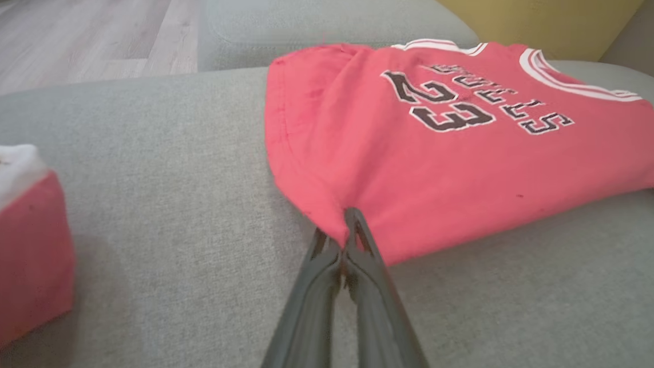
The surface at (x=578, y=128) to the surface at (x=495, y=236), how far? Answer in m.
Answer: ~0.154 m.
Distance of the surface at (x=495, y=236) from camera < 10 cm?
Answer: No.
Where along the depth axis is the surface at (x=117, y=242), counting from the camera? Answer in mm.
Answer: ~157 mm.
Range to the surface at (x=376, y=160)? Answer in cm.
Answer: ~17.9 cm.
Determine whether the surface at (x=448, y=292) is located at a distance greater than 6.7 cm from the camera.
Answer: Yes.
